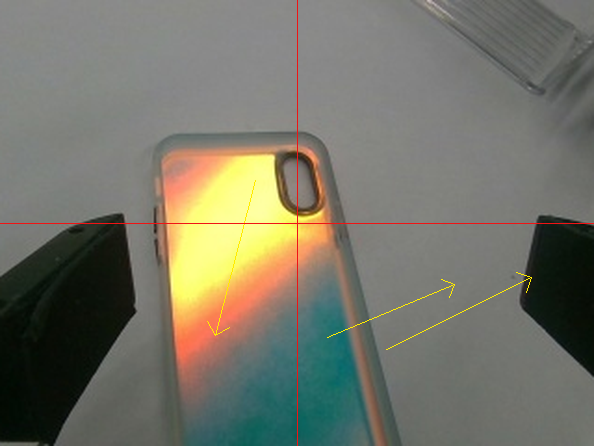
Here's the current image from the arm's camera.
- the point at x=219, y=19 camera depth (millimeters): 213
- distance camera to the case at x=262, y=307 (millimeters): 153
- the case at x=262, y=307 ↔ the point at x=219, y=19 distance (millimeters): 155
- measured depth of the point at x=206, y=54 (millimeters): 200
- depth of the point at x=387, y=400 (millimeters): 151
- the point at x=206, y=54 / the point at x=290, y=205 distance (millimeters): 91
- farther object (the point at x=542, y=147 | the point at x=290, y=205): point at x=542, y=147
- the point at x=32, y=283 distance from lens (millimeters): 63
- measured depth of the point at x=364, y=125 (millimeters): 206
